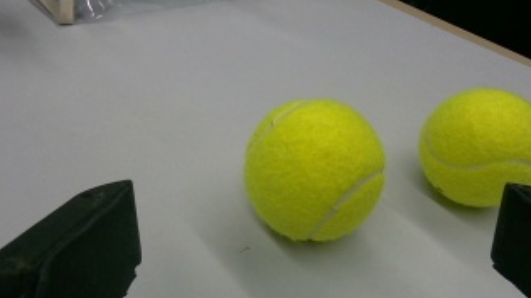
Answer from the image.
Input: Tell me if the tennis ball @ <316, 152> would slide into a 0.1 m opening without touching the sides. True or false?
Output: True.
